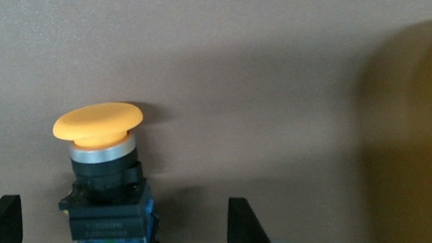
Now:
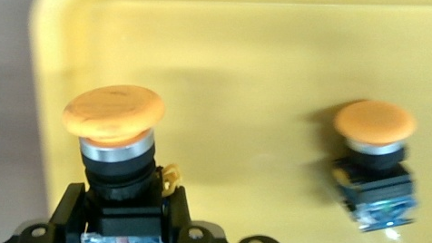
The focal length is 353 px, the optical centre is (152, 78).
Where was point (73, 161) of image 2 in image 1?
out of view
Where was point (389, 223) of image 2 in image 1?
out of view
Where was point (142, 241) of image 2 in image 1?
moved
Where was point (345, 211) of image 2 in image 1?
out of view
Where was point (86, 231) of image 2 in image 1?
moved
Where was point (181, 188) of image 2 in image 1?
on the gripper
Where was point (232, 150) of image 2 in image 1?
out of view
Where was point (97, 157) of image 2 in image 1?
moved
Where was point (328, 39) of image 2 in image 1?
out of view
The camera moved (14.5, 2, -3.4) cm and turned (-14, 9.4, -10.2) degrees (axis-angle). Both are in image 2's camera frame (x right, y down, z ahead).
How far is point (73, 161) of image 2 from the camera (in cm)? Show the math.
Match in image 1: out of view, so can't triangulate
Estimated depth ≈ 21.6 cm
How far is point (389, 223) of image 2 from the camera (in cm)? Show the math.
Match in image 1: out of view, so can't triangulate
Estimated depth ≈ 21.7 cm
